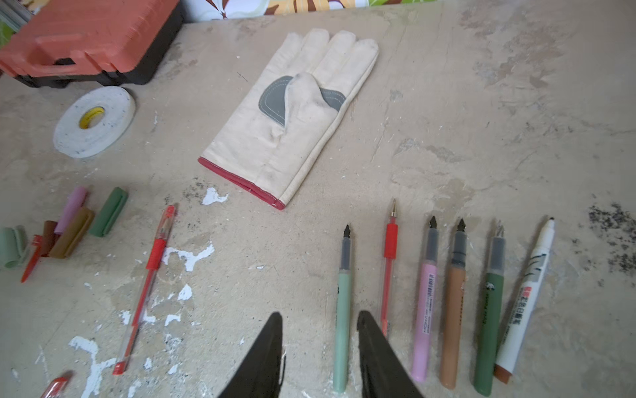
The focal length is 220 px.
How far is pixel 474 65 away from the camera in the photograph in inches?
10.82

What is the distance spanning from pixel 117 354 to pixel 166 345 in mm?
49

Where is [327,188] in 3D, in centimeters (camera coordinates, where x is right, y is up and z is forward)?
(1.1, 0.8, 23.9)

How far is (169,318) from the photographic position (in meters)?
0.21

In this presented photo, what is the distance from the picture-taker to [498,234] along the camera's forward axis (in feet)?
0.64

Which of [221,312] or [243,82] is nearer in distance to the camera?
[221,312]

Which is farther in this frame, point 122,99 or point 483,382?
point 122,99

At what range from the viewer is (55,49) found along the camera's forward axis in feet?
1.18

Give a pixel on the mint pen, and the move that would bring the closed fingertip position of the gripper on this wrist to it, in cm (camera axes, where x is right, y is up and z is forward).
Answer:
(344, 293), offset (2.3, -2.4, 9.2)

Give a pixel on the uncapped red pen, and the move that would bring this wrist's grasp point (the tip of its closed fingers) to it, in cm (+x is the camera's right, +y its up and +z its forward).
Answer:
(388,262), offset (6.4, -0.3, 10.2)

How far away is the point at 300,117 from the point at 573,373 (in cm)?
30.2

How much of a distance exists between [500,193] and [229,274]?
0.885 ft

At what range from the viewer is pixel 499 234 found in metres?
0.19

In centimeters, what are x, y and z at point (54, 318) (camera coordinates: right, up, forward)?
(-27.1, -11.7, 23.0)

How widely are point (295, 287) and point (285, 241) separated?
4.2 centimetres

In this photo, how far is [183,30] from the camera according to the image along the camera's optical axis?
16.10 inches

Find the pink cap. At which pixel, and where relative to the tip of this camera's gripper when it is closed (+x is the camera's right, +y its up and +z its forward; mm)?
[72,206], offset (-297, 40, 177)

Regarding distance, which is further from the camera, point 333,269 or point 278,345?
point 333,269

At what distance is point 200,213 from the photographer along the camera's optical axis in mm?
252

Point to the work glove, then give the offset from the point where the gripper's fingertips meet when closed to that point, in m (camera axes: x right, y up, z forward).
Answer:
(289, 113), offset (-0.032, 0.143, 0.173)

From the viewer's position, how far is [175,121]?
31.7 centimetres
